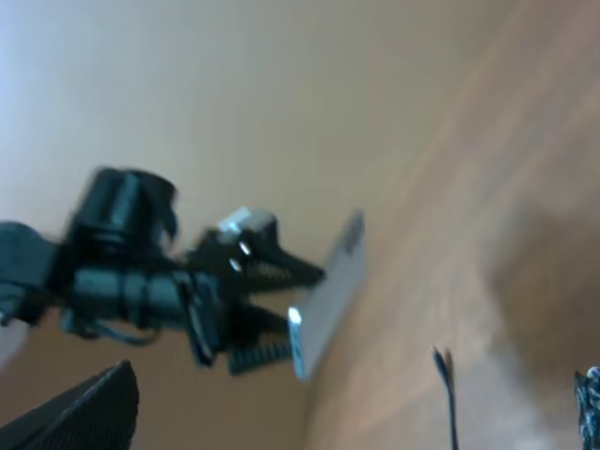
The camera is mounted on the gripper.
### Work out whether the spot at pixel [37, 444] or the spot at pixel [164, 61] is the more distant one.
The spot at pixel [164, 61]

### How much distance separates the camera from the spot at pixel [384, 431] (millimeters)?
About 570 millimeters

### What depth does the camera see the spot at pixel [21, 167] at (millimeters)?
About 960 millimeters

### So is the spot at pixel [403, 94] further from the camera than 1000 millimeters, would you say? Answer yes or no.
No

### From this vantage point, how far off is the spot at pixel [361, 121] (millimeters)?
About 714 millimeters

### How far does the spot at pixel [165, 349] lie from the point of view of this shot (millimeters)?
About 1081 millimeters

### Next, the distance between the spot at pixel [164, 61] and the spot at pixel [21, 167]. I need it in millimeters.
About 426 millimeters

